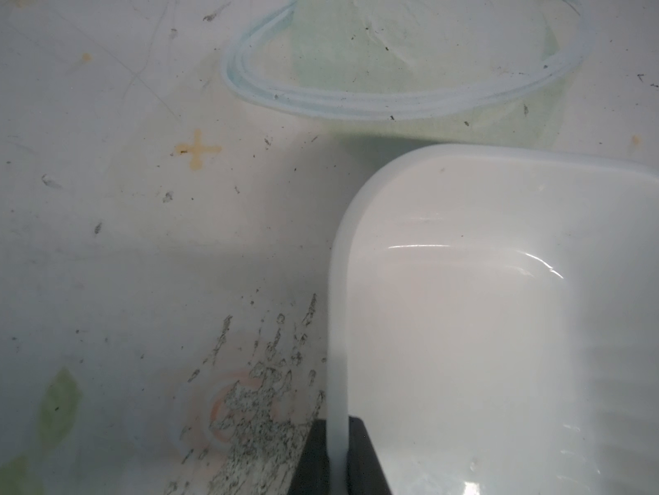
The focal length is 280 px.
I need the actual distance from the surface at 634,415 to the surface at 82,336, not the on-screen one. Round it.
28 centimeters

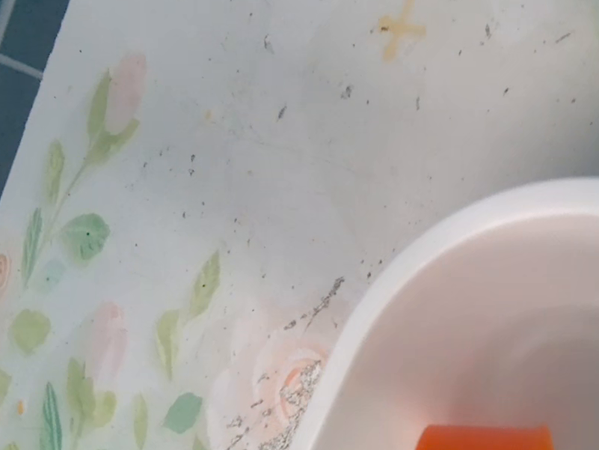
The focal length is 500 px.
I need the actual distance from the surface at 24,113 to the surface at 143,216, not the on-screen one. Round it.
26 centimeters

